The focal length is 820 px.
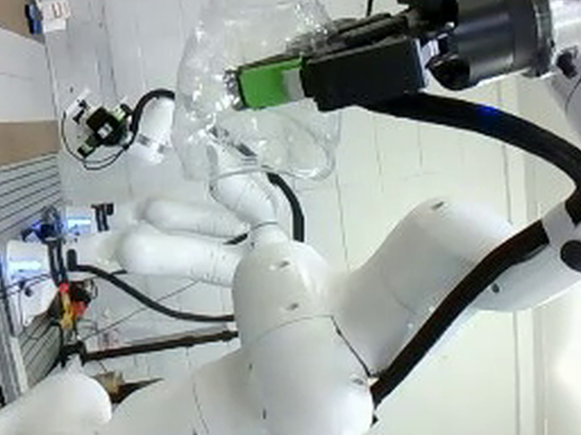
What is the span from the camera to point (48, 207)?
8.785 feet

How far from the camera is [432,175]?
12.442 ft

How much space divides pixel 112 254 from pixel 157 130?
376 mm

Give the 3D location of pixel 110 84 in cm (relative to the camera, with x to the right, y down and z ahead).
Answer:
(-80.1, -60.2, 359.9)

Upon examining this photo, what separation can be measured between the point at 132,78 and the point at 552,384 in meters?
2.388

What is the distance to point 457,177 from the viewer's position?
3.804 m

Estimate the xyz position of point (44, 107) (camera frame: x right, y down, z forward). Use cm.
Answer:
(-87.0, -39.9, 282.1)

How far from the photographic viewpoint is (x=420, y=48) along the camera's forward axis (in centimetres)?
43.0

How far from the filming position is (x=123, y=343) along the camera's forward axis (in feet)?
9.730

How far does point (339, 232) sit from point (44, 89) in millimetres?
1572

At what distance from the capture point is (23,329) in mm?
2101

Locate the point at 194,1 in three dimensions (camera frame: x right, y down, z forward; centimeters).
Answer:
(-41.9, -97.1, 357.2)

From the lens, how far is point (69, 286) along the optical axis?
7.619 feet

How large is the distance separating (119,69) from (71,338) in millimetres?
1480

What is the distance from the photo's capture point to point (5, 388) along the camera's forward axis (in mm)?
1999

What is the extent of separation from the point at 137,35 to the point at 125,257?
1762 mm

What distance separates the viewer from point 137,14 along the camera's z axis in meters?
3.551
